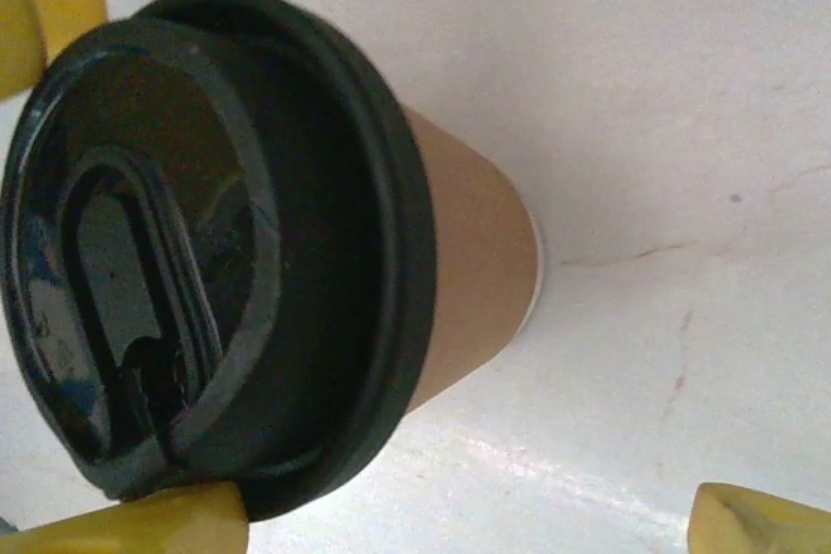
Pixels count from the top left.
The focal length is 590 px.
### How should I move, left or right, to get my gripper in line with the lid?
Compared with the jaws, the lid is off to the left.

